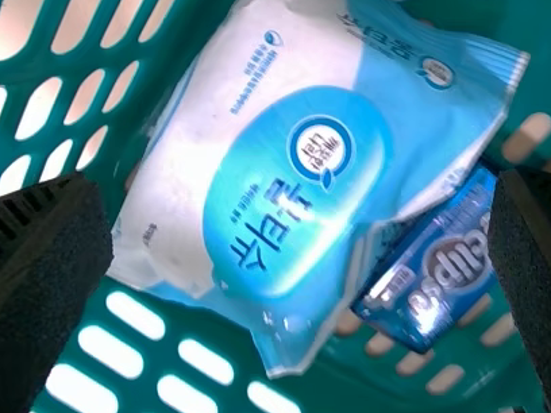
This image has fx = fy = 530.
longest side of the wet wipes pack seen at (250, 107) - 12.0 cm.
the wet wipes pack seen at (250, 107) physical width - 8.5 cm.
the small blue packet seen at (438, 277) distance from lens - 19.4 cm.
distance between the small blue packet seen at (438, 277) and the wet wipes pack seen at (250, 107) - 9.5 cm.
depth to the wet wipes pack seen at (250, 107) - 15.7 cm.
